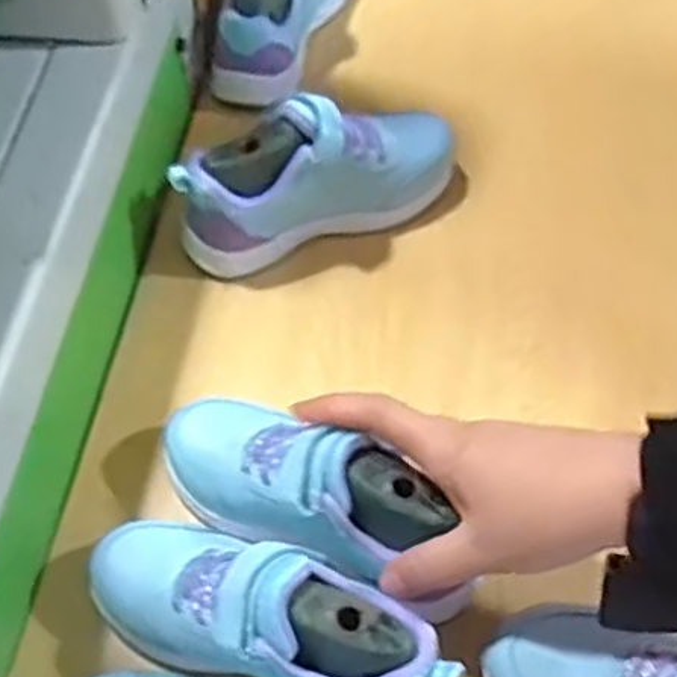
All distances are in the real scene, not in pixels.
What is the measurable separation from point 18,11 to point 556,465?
393 mm

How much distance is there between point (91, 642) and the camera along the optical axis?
1.553 feet

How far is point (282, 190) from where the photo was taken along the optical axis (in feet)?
1.97

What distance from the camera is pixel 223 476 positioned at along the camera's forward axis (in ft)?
1.60

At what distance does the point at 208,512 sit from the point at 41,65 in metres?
0.29

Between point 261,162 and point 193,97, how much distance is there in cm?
15.7

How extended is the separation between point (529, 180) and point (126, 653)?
42.3 centimetres

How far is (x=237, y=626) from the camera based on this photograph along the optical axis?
407mm

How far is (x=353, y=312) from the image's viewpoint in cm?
61.0

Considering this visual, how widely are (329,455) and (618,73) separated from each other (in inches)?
17.02

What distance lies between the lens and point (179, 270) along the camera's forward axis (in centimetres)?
62.9

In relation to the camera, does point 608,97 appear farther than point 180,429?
Yes

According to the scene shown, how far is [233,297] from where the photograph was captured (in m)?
0.61

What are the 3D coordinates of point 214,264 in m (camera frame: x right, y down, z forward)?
(-0.085, -0.048, 0.618)

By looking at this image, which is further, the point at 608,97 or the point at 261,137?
the point at 608,97

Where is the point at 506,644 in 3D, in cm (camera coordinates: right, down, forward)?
(8.0, 14.9, 44.7)

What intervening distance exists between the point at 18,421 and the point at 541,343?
336mm

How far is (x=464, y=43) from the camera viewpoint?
0.77 meters

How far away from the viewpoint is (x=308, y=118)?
581 mm

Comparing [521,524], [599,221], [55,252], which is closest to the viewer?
[521,524]

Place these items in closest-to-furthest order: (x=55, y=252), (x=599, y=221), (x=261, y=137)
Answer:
(x=55, y=252), (x=261, y=137), (x=599, y=221)

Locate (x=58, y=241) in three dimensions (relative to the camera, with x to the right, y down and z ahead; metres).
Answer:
(-0.148, -0.050, 0.476)

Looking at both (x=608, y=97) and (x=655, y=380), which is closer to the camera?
(x=655, y=380)
